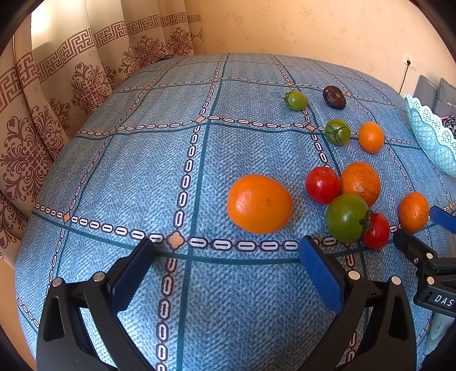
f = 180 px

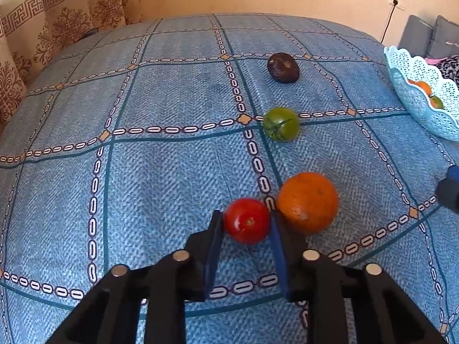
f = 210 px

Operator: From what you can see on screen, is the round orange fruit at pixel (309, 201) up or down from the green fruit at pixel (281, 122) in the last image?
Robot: down
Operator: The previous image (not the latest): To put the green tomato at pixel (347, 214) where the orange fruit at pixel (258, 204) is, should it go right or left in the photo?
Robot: left
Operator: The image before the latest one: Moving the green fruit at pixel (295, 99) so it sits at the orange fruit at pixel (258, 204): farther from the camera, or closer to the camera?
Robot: closer
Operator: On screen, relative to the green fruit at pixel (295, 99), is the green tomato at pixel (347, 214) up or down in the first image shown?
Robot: down
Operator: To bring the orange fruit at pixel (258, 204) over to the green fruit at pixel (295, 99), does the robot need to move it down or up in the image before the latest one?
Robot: up
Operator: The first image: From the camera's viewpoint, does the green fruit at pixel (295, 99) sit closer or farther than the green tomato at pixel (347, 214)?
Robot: farther
